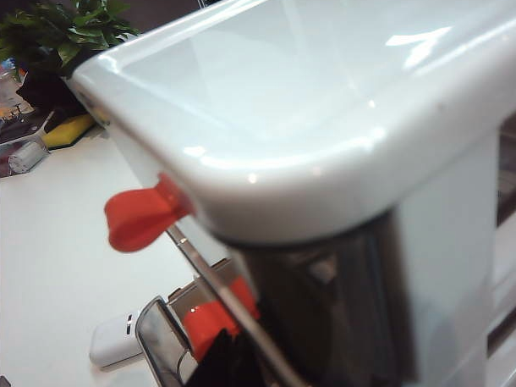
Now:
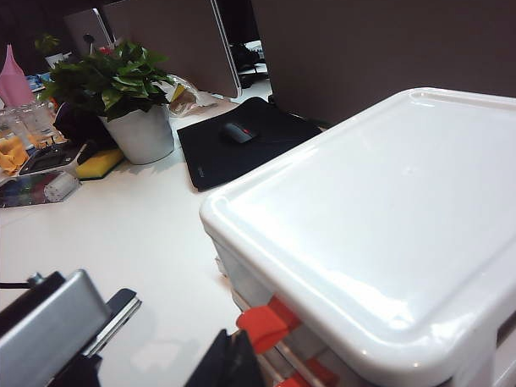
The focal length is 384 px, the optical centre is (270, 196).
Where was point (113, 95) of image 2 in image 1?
[71, 49]
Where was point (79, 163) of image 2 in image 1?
[47, 131]
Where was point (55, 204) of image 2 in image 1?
[22, 175]
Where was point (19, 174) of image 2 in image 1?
out of view
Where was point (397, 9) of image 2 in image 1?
out of view
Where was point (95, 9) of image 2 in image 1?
out of view
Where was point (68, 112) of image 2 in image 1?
[30, 77]
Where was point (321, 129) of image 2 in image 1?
hidden
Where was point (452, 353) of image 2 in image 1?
moved
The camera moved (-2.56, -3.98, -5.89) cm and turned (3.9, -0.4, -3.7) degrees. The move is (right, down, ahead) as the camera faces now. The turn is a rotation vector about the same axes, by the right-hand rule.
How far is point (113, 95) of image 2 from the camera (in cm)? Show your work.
Same point in image 1: (71, 49)
Lens distortion: small
Corrected for the turn = (71, 49) rotated by (-3.9, 0.4, 3.7) degrees = (88, 67)
Disparity in y = 67 − 95 = -28 px
Pixels from centre = 67 − 196 = -129 px
Depth = (focal length × move down − pixels from centre × move ahead) / disparity = (384 × (-3.98) − (-129) × (-5.89)) / (-28) = (-1528.32 − 759.81) / (-28) = -2288.13 / (-28) = 81.7 cm
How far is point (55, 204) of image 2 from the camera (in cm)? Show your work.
Same point in image 1: (22, 175)
Lens distortion: small
Corrected for the turn = (22, 175) rotated by (-3.9, 0.4, 3.7) degrees = (27, 185)
Disparity in x = 27 − 55 = -28 px
Pixels from centre = 27 − 270 = -243 px
Depth = (focal length × move right − pixels from centre × move ahead) / disparity = (384 × (-2.56) − (-243) × (-5.89)) / (-28) = (-983.04 − 1431.27) / (-28) = -2414.31 / (-28) = 86.2 cm
